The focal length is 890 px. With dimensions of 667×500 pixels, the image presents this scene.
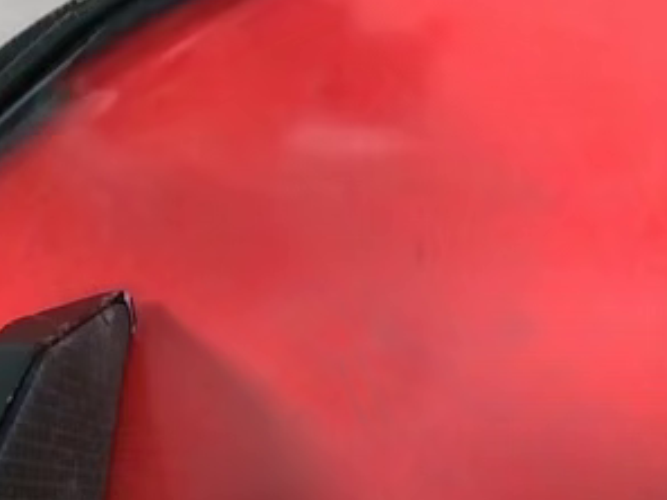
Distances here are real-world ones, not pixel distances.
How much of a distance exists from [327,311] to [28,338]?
40 mm

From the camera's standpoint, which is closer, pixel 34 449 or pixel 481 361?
pixel 34 449

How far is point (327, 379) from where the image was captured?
0.343 ft

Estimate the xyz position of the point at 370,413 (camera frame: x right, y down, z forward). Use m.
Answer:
(0.004, 0.019, 0.102)

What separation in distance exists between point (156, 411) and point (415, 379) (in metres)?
0.030

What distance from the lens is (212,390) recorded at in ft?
0.343

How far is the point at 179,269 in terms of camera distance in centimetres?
11.2

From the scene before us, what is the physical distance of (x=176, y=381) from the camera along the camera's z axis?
0.345ft

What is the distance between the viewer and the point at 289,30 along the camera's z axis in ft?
0.415

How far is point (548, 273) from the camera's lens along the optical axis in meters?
0.109

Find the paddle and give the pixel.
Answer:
(476,221)

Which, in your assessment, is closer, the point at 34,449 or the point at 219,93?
the point at 34,449

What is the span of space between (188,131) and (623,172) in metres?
0.057

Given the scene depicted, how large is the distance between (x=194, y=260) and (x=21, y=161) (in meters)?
0.025

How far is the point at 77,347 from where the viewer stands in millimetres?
86

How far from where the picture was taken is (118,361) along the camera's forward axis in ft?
0.330

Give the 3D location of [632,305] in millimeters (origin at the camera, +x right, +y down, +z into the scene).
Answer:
(36, 7, 107)
